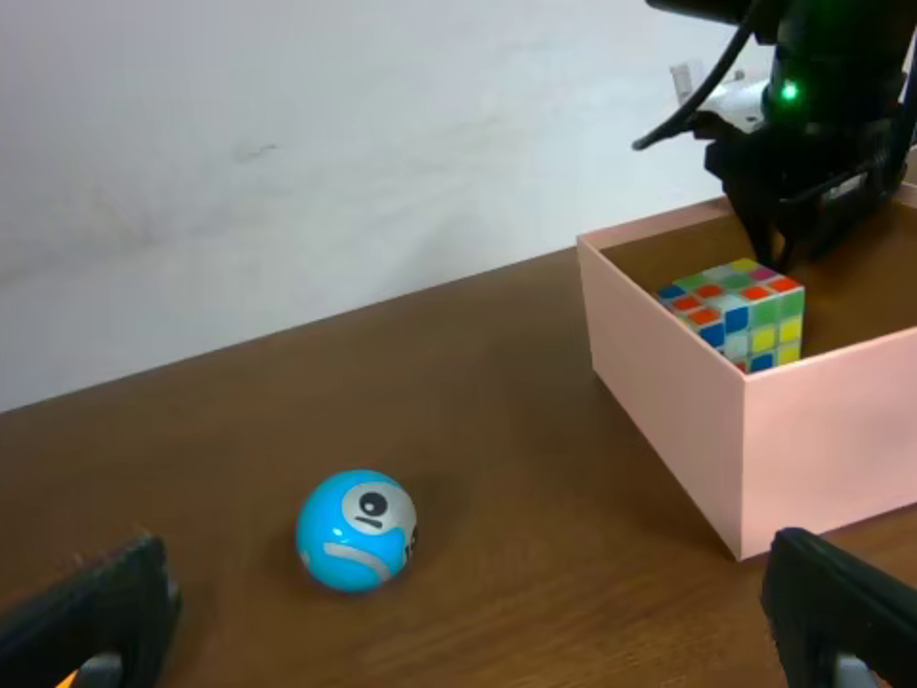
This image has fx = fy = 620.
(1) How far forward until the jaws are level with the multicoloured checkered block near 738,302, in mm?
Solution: 271 millimetres.
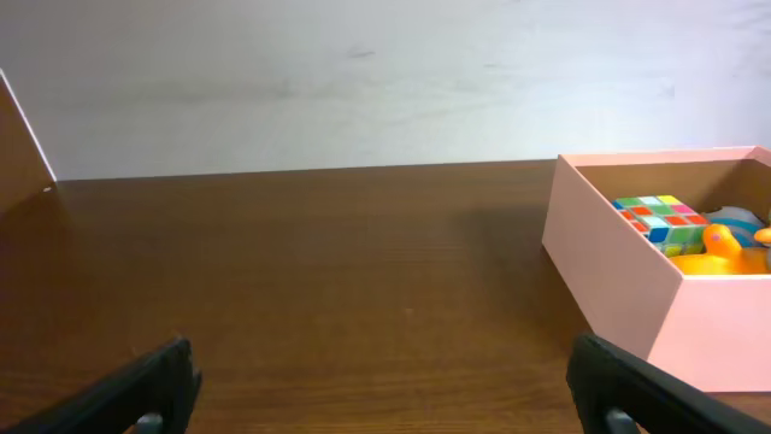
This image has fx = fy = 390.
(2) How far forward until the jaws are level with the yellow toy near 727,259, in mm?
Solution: 168 millimetres.
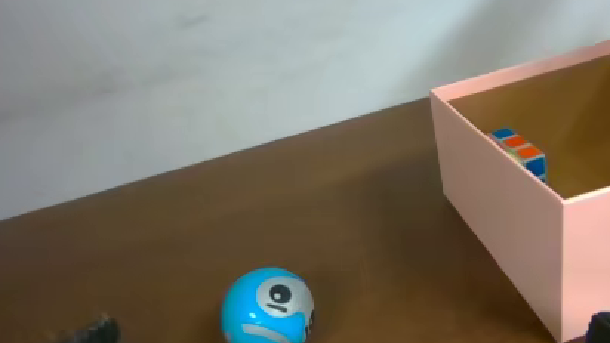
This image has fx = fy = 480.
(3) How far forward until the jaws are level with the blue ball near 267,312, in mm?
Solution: 149 millimetres.
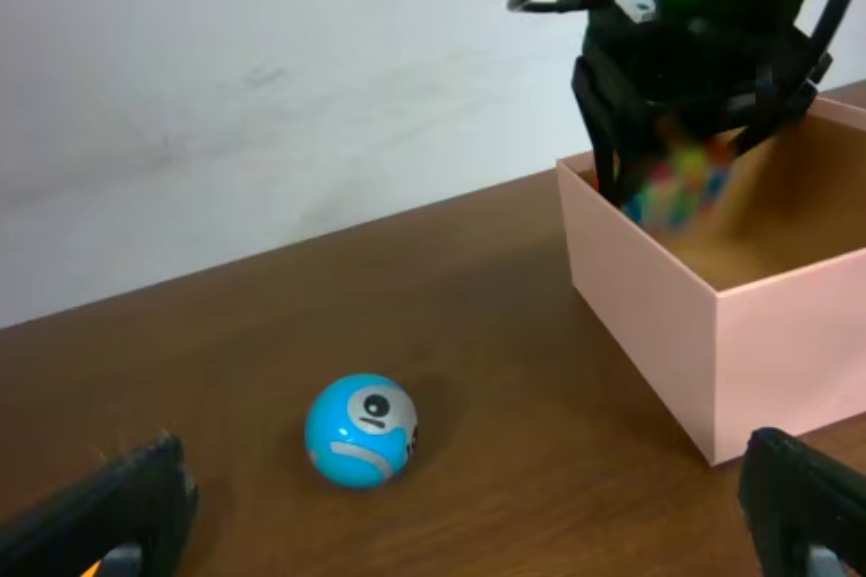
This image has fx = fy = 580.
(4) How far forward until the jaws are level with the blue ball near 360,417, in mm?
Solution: 152 millimetres.
